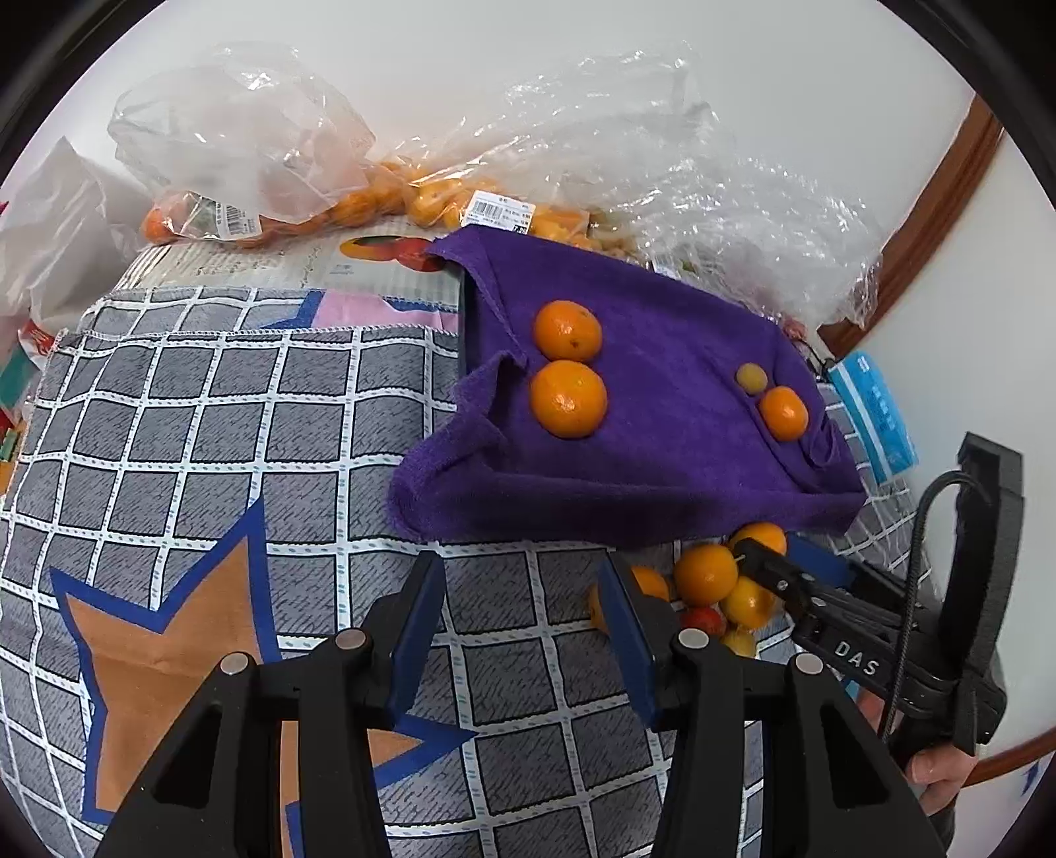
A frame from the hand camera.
Prompt: Does a 8 cm opening suffice to grasp the orange located at <566, 391> across its width? Format: JSON
Response: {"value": true}

Prompt: nearer the camera? the orange located at <566, 391> or the purple towel
Format: JSON
Response: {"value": "orange"}

